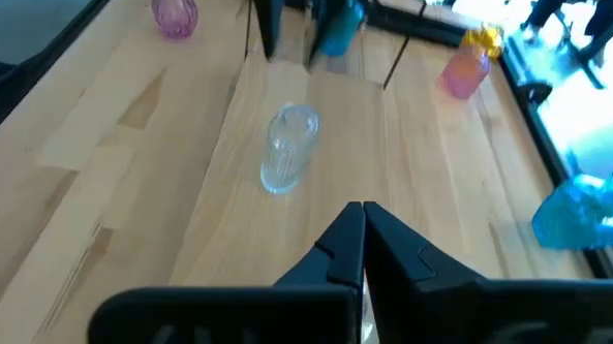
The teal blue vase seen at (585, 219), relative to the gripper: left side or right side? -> right
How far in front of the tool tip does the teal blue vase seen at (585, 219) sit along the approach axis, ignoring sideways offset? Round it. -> 24 cm
